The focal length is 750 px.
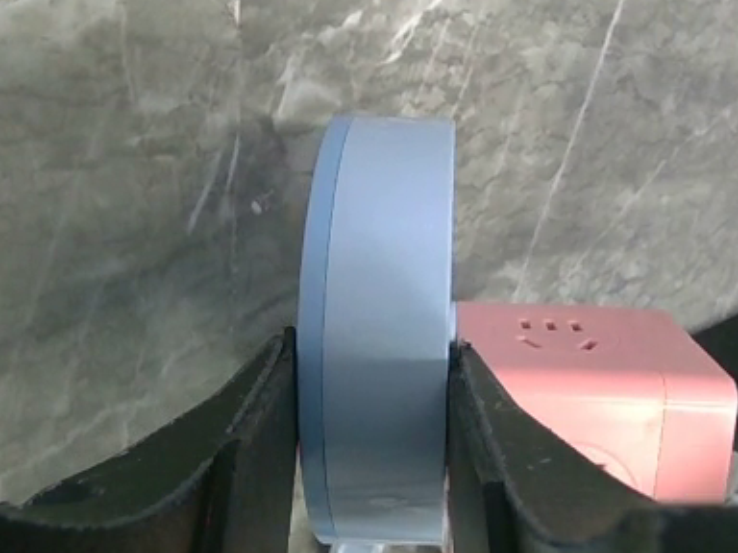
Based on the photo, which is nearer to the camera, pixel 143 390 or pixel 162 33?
pixel 162 33

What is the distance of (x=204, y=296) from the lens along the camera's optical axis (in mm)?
223

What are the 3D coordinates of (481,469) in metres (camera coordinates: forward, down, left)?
(0.085, 0.022, -0.013)

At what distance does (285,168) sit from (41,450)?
0.10m

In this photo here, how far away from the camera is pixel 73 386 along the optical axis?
203mm

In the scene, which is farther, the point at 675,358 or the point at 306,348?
the point at 675,358

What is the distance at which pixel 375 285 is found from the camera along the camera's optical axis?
5.34 inches

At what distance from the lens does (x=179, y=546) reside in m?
0.07

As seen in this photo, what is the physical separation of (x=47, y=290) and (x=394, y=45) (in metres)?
0.13

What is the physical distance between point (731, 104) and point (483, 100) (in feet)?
0.72

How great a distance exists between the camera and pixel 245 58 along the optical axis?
0.21 metres

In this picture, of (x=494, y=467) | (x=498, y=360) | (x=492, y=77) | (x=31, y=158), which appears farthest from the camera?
(x=492, y=77)

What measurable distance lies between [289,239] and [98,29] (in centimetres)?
8.2

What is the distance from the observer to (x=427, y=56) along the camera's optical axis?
0.846ft

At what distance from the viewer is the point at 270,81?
220mm

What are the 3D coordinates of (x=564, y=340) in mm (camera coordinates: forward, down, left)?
(173, 15, -45)

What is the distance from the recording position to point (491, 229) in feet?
0.99

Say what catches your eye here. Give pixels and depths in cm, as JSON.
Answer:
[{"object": "pink cube plug", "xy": [594, 388], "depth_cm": 15.3}, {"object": "round blue socket", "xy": [373, 321], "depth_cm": 13.4}]
